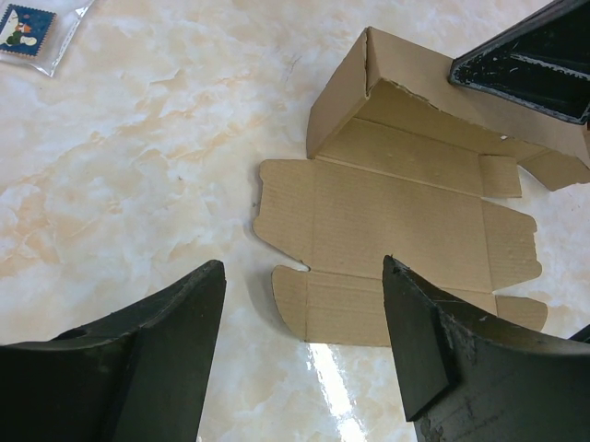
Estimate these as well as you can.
### Sweeping your eyes across from the right edge, would the small plastic packet near (38, 28) be seen after or before the midpoint?
a) before
b) after
b

### Suppose the robot wants the cardboard near (408, 149) dead centre in its view. Should it rotate the camera right or left?
a) right
b) left
a

